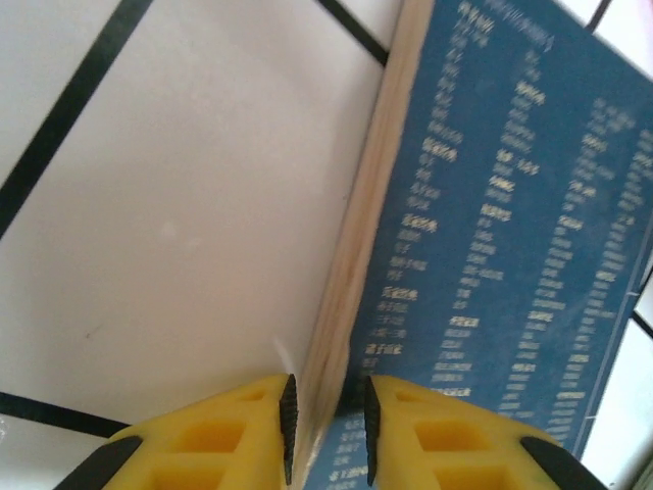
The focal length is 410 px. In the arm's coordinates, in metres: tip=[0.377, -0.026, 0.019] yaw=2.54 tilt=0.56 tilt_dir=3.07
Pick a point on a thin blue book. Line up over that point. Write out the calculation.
Thin blue book: at (510, 255)
Where the gripper would land: (330, 394)
Offset right in the image ~ 0.055 m
Offset up in the image ~ 0.027 m
Image right, in the arm's axes = (cos(yaw), sin(yaw)) = (cos(2.54), sin(2.54)) = (-0.824, 0.566)
Image up, in the arm's axes = (-sin(yaw), cos(yaw)) = (-0.566, -0.824)
Move = offset right * image right + offset up * image up = 0.055 * (-0.824, 0.566) + 0.027 * (-0.566, -0.824) = (-0.061, 0.009) m
Goal = tip + move = (0.377, -0.026) + (-0.061, 0.009) = (0.316, -0.017) m
Distance to move = sqrt((-0.061)**2 + 0.009**2) = 0.062 m
Lined up already (within 0.02 m)? 0.062 >= 0.02, so no
